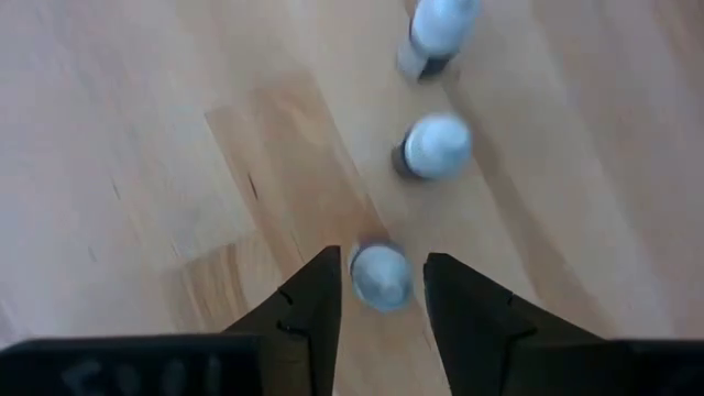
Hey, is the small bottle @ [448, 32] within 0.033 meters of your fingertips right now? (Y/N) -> N.
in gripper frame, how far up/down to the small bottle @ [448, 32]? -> Up: 0.066 meters.
